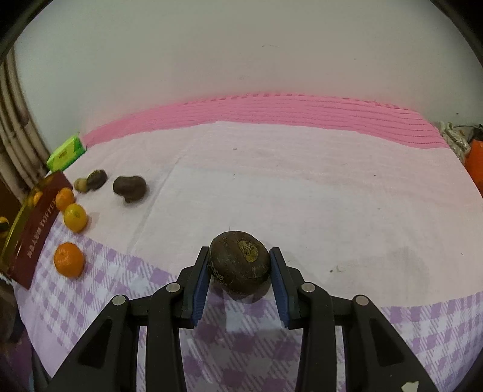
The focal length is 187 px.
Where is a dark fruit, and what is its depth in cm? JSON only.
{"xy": [238, 266], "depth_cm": 9.8}
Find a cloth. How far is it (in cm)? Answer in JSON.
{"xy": [301, 187], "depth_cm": 17.1}
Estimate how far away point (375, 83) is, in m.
0.260
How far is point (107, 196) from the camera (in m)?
0.213
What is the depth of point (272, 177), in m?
0.186
